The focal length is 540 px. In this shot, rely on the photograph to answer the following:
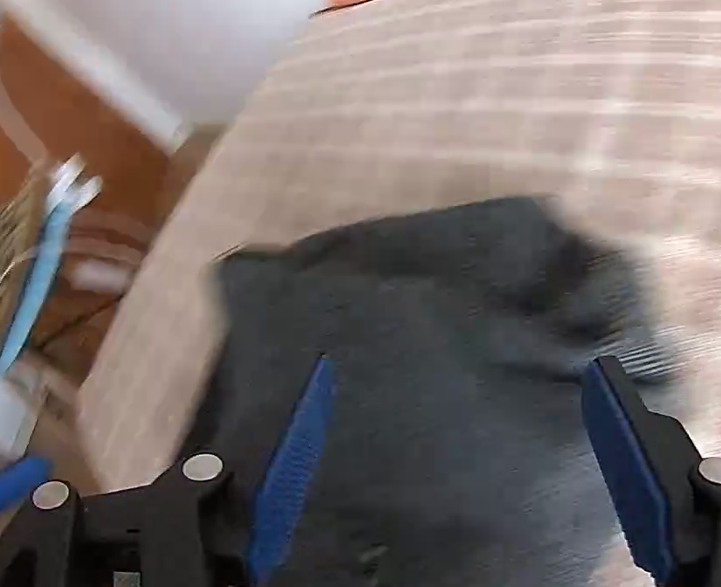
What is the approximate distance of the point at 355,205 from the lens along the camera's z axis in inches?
13.60

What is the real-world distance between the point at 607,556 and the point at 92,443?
43.9 centimetres

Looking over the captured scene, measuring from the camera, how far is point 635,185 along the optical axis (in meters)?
0.221

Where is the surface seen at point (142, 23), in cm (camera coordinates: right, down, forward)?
(-53.0, -59.7, 105.9)

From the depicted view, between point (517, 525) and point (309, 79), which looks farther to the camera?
point (309, 79)

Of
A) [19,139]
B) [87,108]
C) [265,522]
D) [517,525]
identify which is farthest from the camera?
[87,108]

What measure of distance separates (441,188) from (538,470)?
7.22 inches

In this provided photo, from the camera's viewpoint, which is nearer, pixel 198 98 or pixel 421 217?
pixel 421 217

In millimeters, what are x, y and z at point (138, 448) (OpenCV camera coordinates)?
(-176, 123, 384)

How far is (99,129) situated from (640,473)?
1.610 metres

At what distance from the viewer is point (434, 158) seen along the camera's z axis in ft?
1.047

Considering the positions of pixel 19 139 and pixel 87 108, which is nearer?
pixel 19 139

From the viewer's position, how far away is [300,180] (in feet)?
1.337

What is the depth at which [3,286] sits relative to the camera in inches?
28.30

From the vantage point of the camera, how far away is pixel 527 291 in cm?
20.0

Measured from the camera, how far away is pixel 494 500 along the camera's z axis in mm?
168

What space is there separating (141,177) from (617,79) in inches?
58.66

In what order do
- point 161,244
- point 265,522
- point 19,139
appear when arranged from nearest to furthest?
point 265,522 → point 161,244 → point 19,139

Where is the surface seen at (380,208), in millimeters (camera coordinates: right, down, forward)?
(12, -52, 328)

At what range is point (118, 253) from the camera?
0.950 m

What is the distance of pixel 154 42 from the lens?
1136mm

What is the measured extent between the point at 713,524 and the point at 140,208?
160.9 centimetres

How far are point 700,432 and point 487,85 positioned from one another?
25.2 cm
